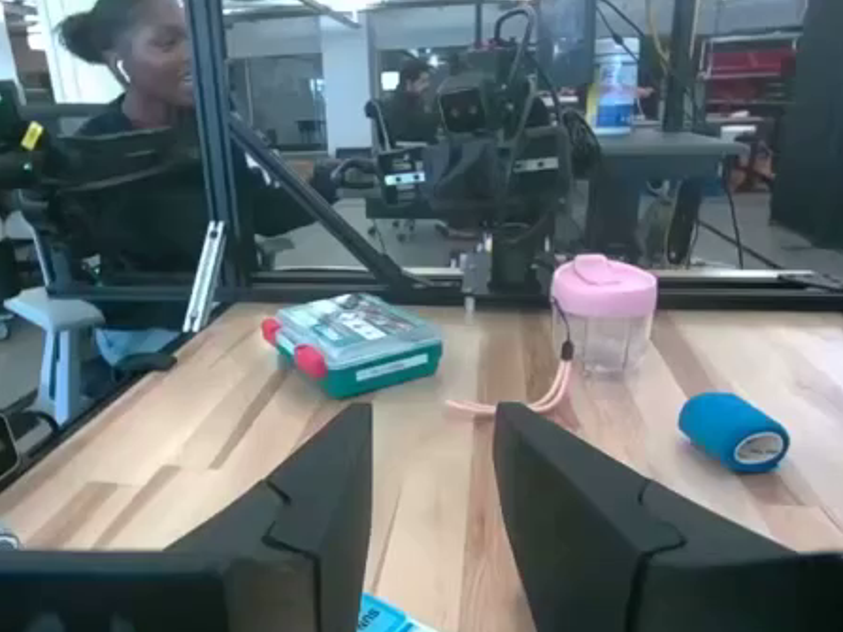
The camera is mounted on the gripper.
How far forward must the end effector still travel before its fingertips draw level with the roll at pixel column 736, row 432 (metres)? about 0.255 m
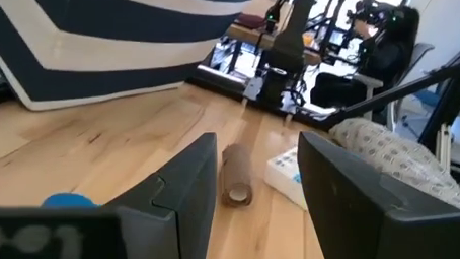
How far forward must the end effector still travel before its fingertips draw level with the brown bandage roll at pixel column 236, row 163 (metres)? about 0.287 m
